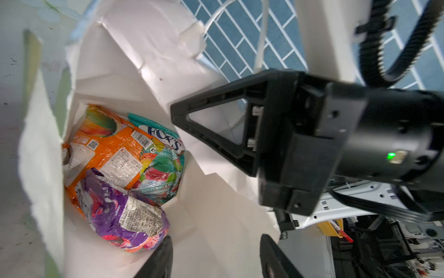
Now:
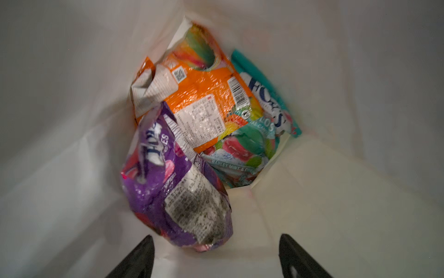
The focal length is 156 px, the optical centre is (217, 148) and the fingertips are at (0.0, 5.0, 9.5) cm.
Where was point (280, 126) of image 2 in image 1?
[179, 149]
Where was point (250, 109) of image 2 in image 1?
[155, 145]
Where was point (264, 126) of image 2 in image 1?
[168, 152]
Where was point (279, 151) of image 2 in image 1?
[185, 164]
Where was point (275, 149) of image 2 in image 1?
[182, 164]
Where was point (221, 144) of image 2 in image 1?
[144, 176]
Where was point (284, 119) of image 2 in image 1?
[179, 143]
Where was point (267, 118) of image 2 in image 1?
[168, 148]
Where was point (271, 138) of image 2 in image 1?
[175, 159]
